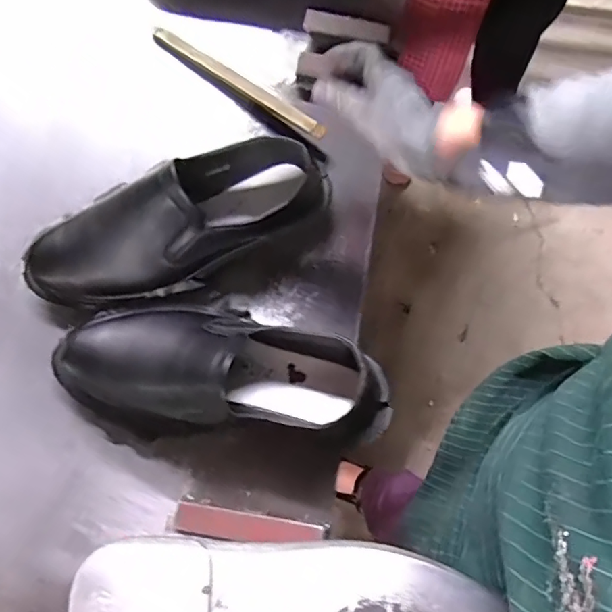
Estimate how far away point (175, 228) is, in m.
0.45
